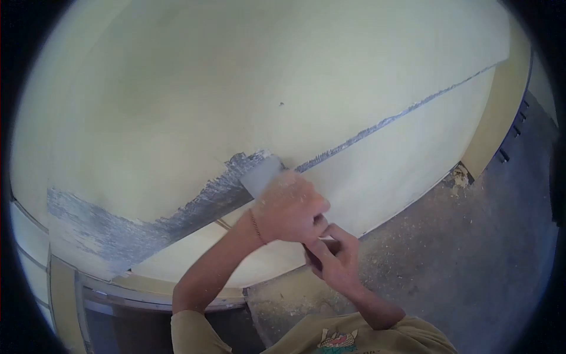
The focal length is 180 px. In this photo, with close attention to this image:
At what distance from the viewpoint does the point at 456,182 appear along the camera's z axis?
3.699 ft

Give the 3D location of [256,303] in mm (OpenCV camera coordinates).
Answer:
(-289, 1141, 1378)

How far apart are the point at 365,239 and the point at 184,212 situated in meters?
1.35

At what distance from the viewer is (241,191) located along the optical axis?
29.0cm

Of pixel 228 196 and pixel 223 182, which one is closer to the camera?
pixel 223 182

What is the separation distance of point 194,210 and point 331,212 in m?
0.62

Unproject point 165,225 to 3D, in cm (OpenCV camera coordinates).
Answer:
(-23.5, 8.7, 28.3)

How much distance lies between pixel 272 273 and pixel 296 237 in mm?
1274

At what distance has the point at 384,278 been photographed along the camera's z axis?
43.58 inches

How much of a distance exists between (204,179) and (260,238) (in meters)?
0.12

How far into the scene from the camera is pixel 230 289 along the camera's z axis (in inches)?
47.80

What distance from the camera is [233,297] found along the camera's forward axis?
1.32 metres

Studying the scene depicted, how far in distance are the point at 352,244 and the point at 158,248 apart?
16.82 inches

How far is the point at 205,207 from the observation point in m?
0.28

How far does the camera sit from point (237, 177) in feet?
0.85

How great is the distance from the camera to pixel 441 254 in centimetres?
94.4

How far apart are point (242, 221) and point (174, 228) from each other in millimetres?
185

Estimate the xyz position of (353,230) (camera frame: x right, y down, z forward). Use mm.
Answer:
(452, 346, 1151)

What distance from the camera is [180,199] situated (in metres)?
0.25
